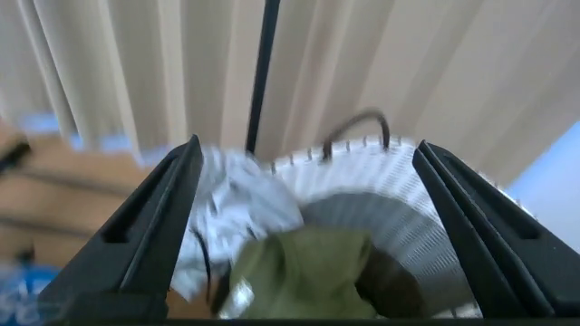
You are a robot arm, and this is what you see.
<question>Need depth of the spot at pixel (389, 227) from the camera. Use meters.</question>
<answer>0.663 metres</answer>
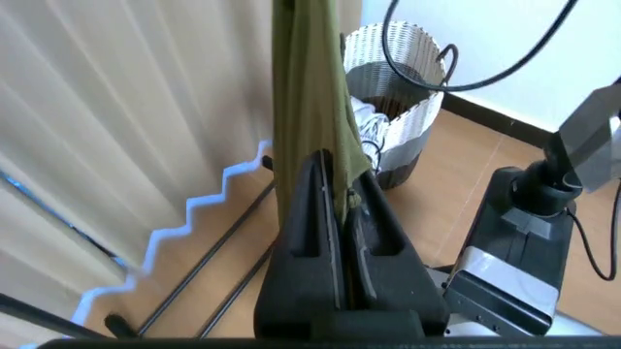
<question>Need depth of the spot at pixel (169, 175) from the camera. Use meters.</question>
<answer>1.020 metres</answer>
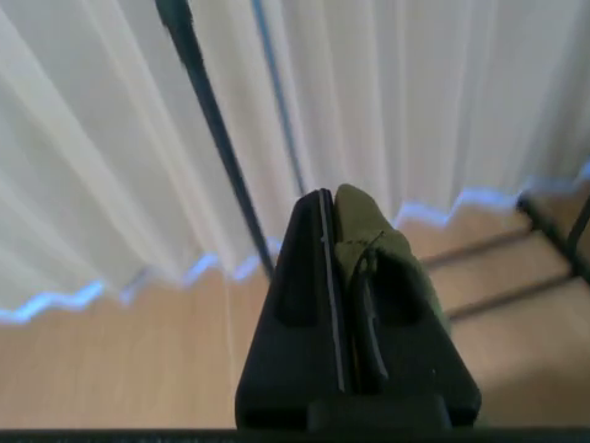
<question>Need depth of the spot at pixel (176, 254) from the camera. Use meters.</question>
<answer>1.127 metres</answer>
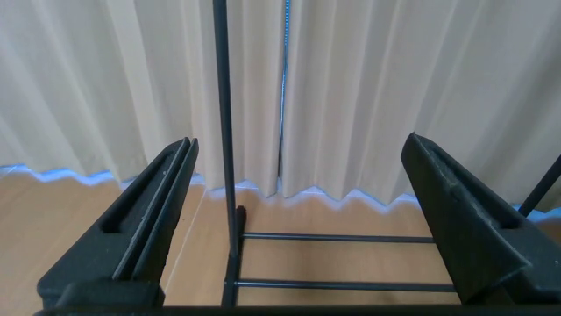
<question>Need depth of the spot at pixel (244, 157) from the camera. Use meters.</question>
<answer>1.024 metres</answer>
